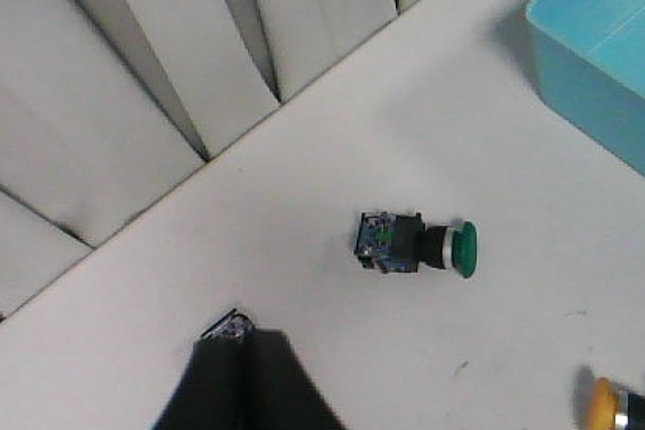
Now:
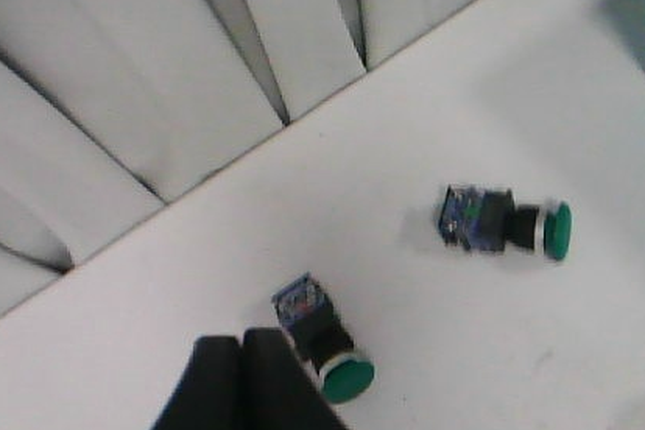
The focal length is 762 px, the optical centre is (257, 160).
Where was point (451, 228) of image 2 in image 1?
[367, 253]
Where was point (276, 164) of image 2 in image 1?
[199, 200]
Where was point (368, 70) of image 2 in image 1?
[282, 104]
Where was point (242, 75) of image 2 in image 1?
[157, 120]
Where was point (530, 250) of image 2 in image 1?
[441, 268]
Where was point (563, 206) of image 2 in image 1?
[467, 225]
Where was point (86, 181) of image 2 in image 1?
[8, 236]
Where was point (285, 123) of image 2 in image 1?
[206, 160]
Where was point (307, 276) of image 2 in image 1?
[235, 309]
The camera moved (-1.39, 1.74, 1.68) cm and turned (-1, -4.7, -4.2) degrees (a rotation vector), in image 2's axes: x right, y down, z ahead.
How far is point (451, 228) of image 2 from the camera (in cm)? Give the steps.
Same point in image 1: (367, 253)
Lens distortion: small
Corrected for the turn = (367, 253) rotated by (1, 4.7, 4.2) degrees = (425, 251)
Disparity in x = 425 - 451 = -26 px
Pixels from centre = 425 - 257 = 168 px
Depth = (focal length × move right - pixels from centre × move ahead) / disparity = (762 × (-1.39) - 168 × 1.68) / (-26) = (-1059.18 - 282.24) / (-26) = -1341.42 / (-26) = 51.6 cm
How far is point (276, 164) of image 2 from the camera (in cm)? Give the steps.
Same point in image 1: (199, 200)
Lens distortion: small
Corrected for the turn = (199, 200) rotated by (1, 4.7, 4.2) degrees = (259, 185)
Disparity in y = 185 - 164 = 21 px
Pixels from centre = 185 - 160 = 25 px
Depth = (focal length × move down - pixels from centre × move ahead) / disparity = (762 × 1.74 - 25 × 1.68) / 21 = (1325.88 - 42) / 21 = 1283.88 / 21 = 61.1 cm
